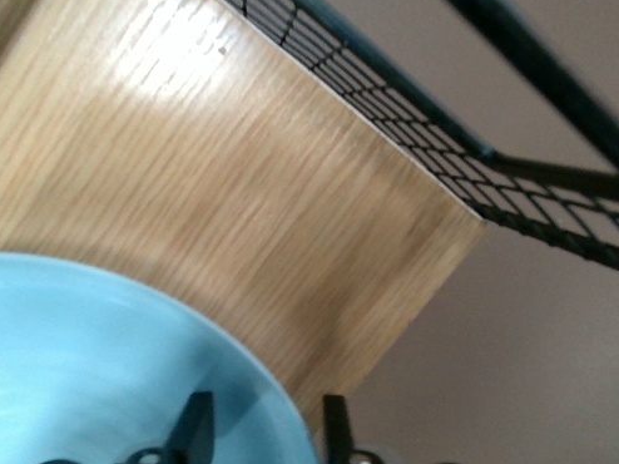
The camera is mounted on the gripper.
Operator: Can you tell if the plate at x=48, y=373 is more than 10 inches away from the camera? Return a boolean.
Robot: False
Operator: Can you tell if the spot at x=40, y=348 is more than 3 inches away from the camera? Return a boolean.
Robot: True
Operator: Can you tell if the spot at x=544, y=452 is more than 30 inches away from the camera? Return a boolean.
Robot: False
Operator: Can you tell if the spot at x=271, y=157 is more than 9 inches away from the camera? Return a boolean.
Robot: False
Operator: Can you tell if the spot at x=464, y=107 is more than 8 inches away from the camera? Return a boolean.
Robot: True
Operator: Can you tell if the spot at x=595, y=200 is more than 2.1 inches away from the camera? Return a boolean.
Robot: True
